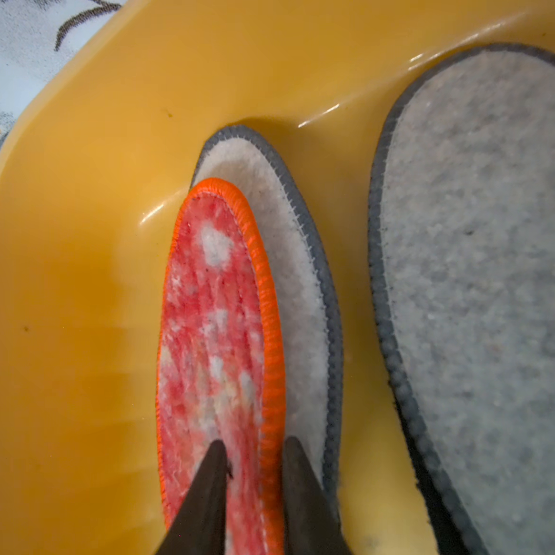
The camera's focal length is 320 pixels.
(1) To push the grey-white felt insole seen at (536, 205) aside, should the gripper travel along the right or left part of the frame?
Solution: right
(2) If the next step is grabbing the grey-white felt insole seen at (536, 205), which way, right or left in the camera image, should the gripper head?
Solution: right
